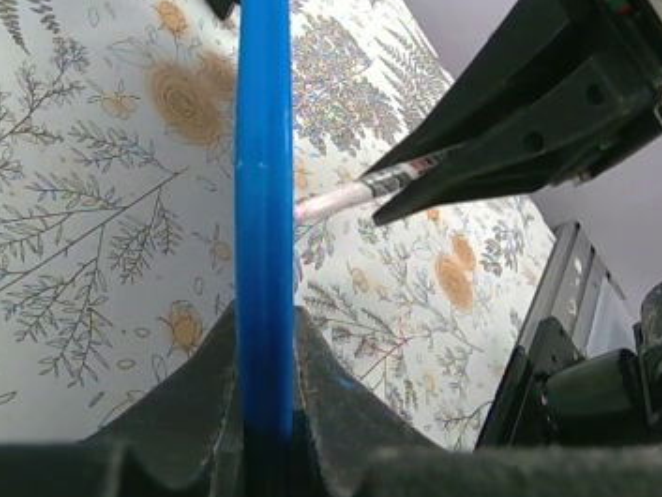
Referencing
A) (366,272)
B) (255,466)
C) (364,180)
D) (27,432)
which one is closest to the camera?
(255,466)

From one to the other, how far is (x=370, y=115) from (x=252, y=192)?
16.78 inches

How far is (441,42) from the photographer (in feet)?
2.313

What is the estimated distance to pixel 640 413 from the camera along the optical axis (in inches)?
17.19

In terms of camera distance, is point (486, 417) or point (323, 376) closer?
point (323, 376)

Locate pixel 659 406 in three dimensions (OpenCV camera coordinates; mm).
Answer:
(181, 87, 421)

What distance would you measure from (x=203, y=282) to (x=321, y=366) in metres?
0.199

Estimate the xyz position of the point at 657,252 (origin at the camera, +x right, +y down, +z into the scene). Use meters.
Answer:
(0.305, 0.003, 0.709)

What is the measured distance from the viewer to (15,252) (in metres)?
0.237

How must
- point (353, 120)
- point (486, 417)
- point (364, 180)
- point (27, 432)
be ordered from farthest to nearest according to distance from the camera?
1. point (353, 120)
2. point (486, 417)
3. point (364, 180)
4. point (27, 432)

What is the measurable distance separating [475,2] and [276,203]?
2.142 ft

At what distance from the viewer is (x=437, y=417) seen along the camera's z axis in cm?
39.6

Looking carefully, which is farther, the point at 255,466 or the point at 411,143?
the point at 411,143

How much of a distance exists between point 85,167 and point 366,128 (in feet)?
0.793

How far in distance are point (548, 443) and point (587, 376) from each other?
4.8 cm

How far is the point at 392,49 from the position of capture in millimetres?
584

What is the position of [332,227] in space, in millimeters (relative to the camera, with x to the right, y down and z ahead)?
(1, -11, 397)

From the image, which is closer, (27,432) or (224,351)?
(224,351)

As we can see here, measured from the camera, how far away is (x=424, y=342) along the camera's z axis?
1.379 ft

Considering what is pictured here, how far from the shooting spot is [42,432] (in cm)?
21.8

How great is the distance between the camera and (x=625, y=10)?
25.0cm

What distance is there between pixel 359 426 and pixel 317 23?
449 millimetres

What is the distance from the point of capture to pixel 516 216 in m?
0.627
